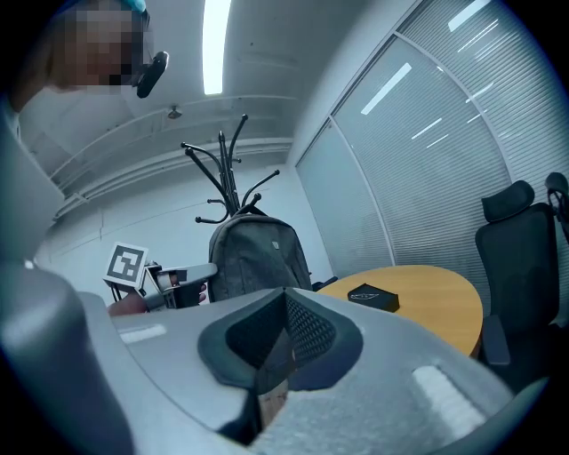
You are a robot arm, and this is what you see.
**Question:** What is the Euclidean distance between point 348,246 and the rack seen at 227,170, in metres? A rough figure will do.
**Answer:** 1.57 metres.

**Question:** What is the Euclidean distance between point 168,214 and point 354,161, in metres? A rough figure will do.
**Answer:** 2.67 metres.

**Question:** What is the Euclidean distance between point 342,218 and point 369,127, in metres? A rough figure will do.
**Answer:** 1.01 metres.

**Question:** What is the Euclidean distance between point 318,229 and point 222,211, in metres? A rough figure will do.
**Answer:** 1.51 metres.

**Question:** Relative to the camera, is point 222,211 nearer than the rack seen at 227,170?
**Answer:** No.

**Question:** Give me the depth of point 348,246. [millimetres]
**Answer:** 1575 millimetres.

